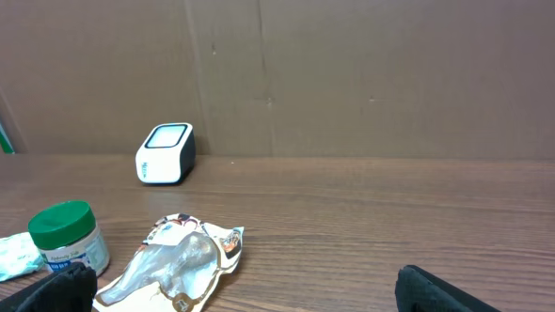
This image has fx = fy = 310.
> Determine the axial distance between the fingertips and the green lid at (62, 224). Tell me briefly.
Around 20.4cm to go.
> If the gripper were to line up with the green lid at (62, 224), would it shift left or right? Tell me briefly.
The green lid at (62, 224)? left.
